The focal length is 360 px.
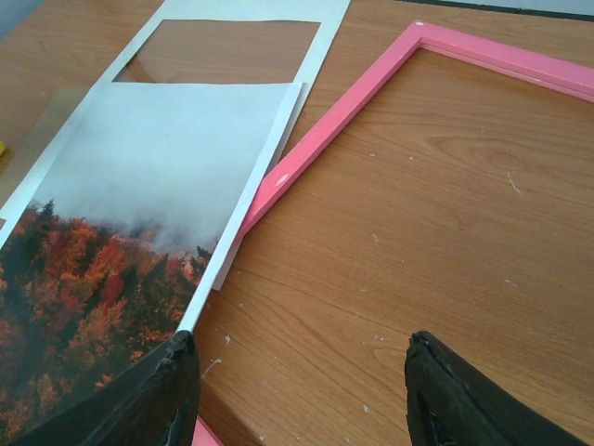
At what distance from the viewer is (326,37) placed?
0.435 m

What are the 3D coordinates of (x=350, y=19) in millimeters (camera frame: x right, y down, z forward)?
(66, -248, 442)

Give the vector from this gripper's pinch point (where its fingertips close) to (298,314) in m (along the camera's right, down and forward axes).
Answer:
(0.000, 0.040, 0.188)

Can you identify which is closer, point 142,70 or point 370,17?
point 370,17

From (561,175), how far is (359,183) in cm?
16.1

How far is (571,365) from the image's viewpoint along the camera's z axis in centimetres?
22.8

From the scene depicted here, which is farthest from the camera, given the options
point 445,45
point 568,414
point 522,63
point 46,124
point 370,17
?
point 46,124

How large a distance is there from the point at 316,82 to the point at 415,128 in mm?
127

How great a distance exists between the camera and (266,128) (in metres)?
0.384

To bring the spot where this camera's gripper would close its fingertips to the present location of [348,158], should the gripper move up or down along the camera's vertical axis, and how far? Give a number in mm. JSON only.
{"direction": "up", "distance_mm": 92}

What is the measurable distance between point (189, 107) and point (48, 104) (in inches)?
9.13

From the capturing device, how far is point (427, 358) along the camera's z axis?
78 millimetres

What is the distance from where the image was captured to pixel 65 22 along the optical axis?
608mm

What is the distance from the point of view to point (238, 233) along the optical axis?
1.012ft

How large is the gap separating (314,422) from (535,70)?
1.146 ft

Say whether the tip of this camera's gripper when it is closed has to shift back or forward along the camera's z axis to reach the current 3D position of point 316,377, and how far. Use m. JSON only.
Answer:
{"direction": "forward", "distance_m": 0.163}

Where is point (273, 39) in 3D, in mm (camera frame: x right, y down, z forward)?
(-30, -230, 457)

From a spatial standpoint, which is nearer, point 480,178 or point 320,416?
point 320,416

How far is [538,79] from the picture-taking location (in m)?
0.329

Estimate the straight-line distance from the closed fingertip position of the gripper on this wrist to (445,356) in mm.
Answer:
36

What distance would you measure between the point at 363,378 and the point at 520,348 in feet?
0.347

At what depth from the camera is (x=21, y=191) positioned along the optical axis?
16.71 inches

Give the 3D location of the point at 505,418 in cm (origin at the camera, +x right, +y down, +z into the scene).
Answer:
(3.2, 3.0, 5.5)

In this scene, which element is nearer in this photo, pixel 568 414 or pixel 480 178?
pixel 568 414

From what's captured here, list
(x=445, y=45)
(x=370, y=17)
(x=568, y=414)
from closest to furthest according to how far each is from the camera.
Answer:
(x=568, y=414) → (x=445, y=45) → (x=370, y=17)

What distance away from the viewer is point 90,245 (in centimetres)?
35.9

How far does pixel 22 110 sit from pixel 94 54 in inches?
5.07
